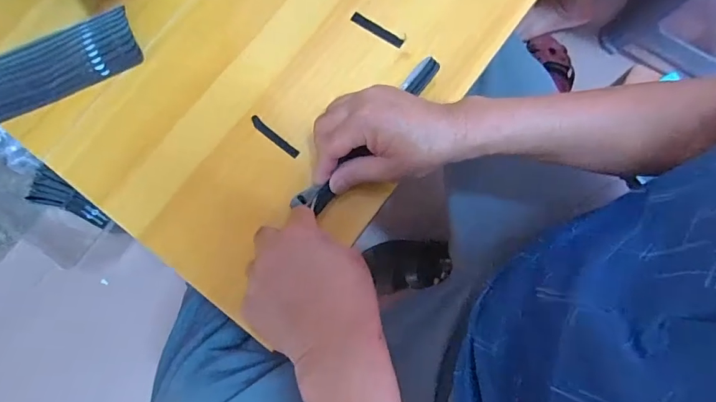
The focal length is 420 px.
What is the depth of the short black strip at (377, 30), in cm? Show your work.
Endpoints: (352, 15), (402, 45)
Real size ~ 6.1 cm
Apparent size = sqrt((402 - 352)**2 + (45 - 15)**2) = 58 px
Depth = focal length * real size / apparent size = 420 * 6.1 / 58 = 44.2 cm
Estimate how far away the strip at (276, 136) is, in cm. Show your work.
Endpoints: (250, 117), (297, 156)
Real size ~ 6.0 cm
Apparent size = sqrt((297 - 250)**2 + (156 - 117)**2) = 61 px
Depth = focal length * real size / apparent size = 420 * 6.0 / 61 = 41.3 cm
